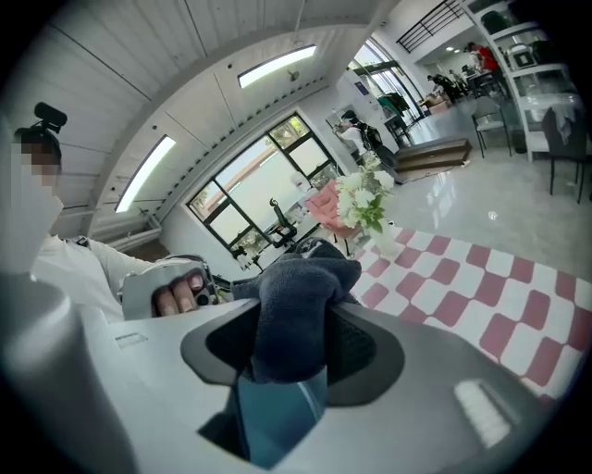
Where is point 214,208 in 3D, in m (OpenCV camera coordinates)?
(-1.903, -0.574, 3.114)

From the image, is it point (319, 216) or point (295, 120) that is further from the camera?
point (295, 120)

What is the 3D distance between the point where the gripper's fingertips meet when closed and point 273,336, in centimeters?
3.5

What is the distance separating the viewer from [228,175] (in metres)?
3.02

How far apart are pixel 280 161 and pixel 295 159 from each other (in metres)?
0.36

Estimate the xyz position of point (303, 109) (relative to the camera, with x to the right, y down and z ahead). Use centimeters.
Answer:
(26.1, -287.4, 265.6)

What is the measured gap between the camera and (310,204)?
6.952 feet

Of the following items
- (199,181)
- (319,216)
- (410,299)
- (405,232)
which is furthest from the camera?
(199,181)

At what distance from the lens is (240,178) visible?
3.08m

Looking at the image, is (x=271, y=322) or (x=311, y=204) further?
(x=311, y=204)

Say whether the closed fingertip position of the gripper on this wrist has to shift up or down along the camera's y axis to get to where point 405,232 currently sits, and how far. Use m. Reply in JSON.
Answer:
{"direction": "up", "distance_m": 0.051}

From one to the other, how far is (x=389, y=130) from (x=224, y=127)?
13.062 feet

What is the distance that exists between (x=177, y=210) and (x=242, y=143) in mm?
2195

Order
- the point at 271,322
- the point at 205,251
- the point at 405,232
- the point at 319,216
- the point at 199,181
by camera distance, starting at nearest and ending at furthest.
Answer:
the point at 271,322, the point at 405,232, the point at 319,216, the point at 199,181, the point at 205,251

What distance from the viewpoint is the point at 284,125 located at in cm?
290.8

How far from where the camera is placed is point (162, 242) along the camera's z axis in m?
2.84

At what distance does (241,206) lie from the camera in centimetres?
323.8

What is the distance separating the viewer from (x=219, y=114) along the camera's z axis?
5.852ft

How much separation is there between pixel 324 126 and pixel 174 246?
4.71 m

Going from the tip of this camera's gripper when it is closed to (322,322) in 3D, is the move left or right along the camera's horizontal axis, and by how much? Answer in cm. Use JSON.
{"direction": "right", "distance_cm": 2.5}

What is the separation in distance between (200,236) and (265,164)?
7.579 ft

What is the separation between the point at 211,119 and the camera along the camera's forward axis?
5.788 ft

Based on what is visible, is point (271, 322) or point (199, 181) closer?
point (271, 322)

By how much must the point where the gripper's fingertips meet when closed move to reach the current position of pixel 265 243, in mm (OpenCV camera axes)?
(-692, 236, 3372)

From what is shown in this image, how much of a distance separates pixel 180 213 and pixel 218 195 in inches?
40.40

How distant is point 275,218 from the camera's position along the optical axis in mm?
3422

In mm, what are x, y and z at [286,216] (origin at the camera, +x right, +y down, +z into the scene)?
(-160, -403, 3434)
